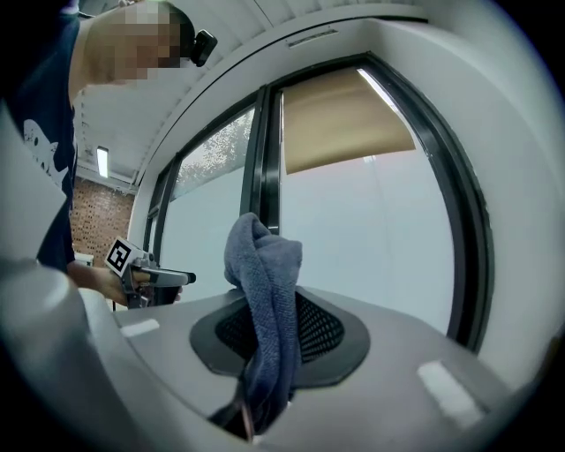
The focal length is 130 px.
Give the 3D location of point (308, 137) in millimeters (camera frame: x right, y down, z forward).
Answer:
(128, -426, 588)

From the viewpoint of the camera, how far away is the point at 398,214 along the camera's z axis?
379 millimetres

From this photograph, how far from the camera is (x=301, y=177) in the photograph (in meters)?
0.574

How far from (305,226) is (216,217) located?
60.6cm

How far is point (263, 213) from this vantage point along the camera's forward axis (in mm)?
601

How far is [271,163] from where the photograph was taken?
2.130 ft

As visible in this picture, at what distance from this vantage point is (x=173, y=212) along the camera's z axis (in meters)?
1.259

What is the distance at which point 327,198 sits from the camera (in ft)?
1.667

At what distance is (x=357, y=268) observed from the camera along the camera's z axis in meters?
0.411

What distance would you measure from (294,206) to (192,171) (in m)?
1.323

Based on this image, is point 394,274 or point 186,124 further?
point 186,124

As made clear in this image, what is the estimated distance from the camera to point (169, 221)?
1.274m

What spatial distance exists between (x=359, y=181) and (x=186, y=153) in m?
2.098

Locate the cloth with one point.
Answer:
(266, 292)

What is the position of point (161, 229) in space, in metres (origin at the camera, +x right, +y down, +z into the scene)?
(-1.555, 0.093, 1.341)

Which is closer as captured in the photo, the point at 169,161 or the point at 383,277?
the point at 383,277

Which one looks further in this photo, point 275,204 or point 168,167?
point 168,167

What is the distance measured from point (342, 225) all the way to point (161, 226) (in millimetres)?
1983
